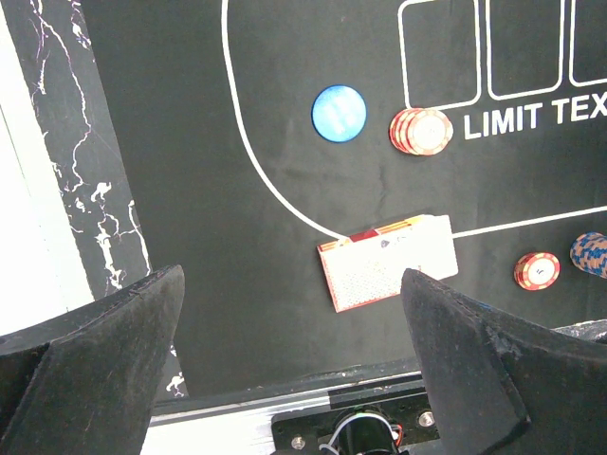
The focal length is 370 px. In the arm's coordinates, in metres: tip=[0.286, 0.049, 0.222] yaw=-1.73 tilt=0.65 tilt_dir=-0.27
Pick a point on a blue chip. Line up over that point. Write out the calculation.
Blue chip: at (338, 109)
Going straight down, the gripper lands at: (274, 199)
Error right in the image: about 0.056 m
Error up in the image: about 0.082 m
Image right, in the arm's axes = (cos(yaw), sin(yaw)) = (cos(-1.73), sin(-1.73)) = (-0.159, -0.987)
Image up, in the arm's axes = (-sin(yaw), cos(yaw)) = (0.987, -0.159)
Move = error right * image right + error up * image up = 0.056 * (-0.159, -0.987) + 0.082 * (0.987, -0.159) = (0.072, -0.068) m
New position = tip + move = (0.286, 0.049) + (0.072, -0.068) = (0.358, -0.019) m
Distance to move = sqrt(0.072^2 + (-0.068)^2) = 0.099 m
Lined up already (within 0.02 m)? 0.099 >= 0.02, so no
